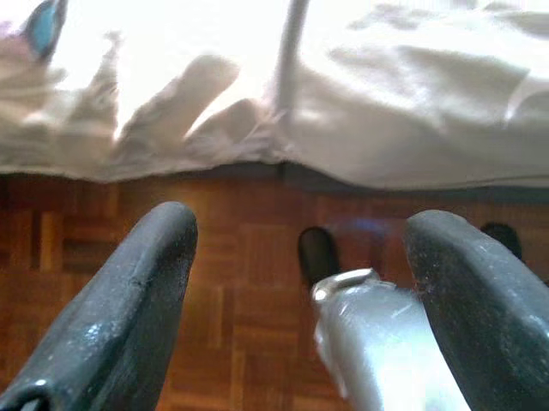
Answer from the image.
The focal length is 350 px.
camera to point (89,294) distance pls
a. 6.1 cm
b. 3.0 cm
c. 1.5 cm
a
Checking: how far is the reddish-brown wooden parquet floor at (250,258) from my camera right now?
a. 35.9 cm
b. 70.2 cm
b
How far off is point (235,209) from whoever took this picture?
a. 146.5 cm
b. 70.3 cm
b
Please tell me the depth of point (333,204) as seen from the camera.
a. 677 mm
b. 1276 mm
a
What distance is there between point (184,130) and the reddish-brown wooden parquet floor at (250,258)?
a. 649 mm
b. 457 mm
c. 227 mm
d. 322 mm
b
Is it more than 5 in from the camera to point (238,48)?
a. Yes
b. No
a
